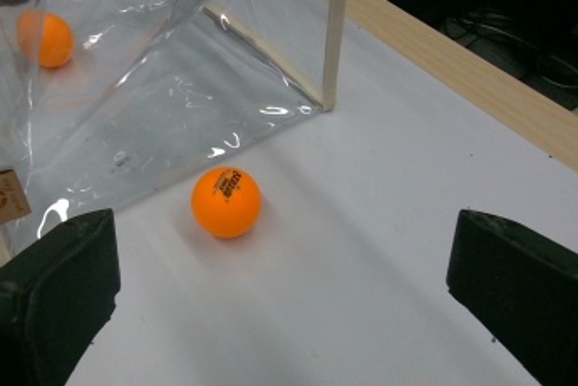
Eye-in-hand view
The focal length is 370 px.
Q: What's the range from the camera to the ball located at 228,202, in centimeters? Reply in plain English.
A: Along the camera's viewing axis, the ball located at 228,202 is 19.1 cm out.
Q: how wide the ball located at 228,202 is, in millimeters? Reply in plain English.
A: The ball located at 228,202 measures 39 mm across.
